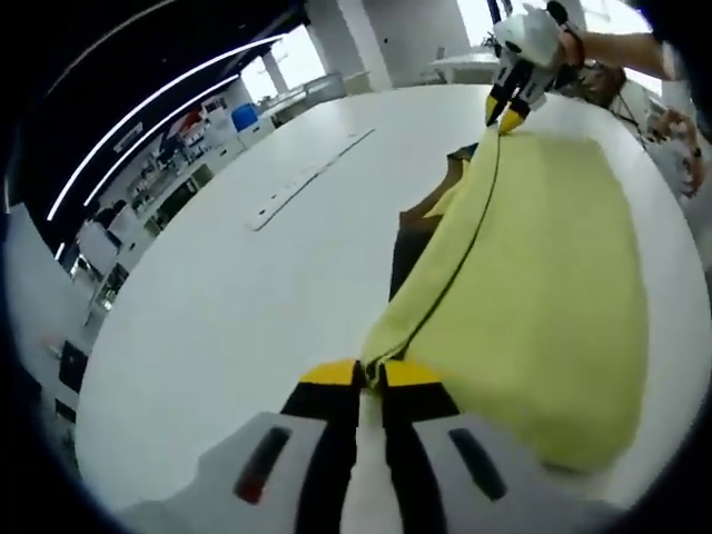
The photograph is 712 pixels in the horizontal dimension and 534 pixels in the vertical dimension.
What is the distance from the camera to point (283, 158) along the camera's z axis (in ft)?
1.547

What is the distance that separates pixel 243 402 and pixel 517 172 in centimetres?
32.9

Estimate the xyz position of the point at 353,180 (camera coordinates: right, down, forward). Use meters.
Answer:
(-0.017, -0.103, 0.288)

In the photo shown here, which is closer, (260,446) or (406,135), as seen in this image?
(260,446)

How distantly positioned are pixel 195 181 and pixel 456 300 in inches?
118.01

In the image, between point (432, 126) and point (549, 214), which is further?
point (432, 126)

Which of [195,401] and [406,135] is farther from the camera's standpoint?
[406,135]

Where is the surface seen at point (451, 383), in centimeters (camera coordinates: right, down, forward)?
(4.4, 6.4, 10.5)

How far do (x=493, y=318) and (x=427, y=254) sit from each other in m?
0.063

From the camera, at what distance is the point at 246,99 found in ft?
16.382

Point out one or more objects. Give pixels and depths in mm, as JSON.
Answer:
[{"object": "white table", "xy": [223, 300], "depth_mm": 221}, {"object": "yellow garment", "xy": [545, 300], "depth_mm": 115}]

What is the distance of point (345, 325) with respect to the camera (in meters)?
0.159

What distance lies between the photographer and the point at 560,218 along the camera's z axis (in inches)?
5.74

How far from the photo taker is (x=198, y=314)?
22.2 centimetres

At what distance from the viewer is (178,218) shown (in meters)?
0.548

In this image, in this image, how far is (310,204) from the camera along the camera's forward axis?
11.17 inches

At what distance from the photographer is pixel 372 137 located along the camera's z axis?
37.9 cm

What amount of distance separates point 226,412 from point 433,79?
130.12 inches
